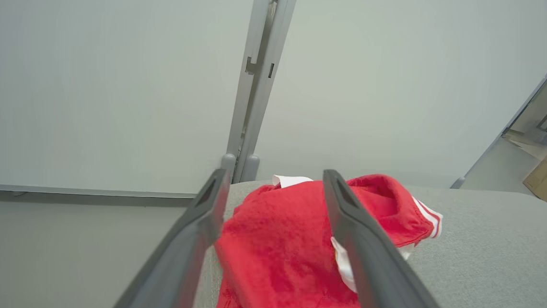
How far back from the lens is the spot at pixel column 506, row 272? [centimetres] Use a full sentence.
The camera sees the spot at pixel column 506, row 272 at a depth of 35.3 centimetres.
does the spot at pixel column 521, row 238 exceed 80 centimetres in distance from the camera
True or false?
False
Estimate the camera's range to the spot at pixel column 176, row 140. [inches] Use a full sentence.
Measured from the camera, the spot at pixel column 176, row 140 is 24.9 inches away.
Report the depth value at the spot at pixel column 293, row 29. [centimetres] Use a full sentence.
The depth of the spot at pixel column 293, row 29 is 56.0 centimetres.
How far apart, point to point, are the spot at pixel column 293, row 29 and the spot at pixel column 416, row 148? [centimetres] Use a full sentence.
The vector from the spot at pixel column 293, row 29 to the spot at pixel column 416, row 148 has a length of 58.0 centimetres.
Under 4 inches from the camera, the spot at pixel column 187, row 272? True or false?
True
